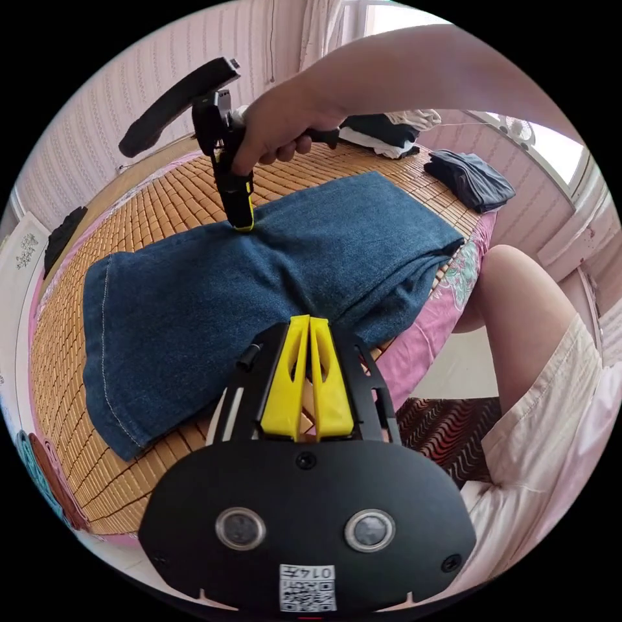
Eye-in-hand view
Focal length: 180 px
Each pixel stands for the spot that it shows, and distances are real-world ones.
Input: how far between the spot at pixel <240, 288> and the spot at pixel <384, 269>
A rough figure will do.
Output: about 18 centimetres
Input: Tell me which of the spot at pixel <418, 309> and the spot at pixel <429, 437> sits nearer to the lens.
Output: the spot at pixel <418, 309>
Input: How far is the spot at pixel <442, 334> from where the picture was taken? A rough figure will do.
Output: about 23 centimetres
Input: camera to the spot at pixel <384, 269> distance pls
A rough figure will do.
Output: about 22 centimetres
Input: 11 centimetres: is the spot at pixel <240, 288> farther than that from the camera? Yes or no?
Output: yes
